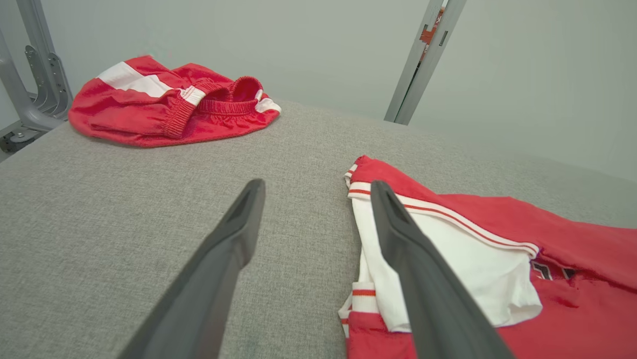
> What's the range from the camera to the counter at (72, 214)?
19.4cm
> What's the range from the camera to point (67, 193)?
20.7cm
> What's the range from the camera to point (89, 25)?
64.0cm
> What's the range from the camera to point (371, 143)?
36.3cm
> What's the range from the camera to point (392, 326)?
15.6cm
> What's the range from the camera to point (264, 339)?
16.3cm
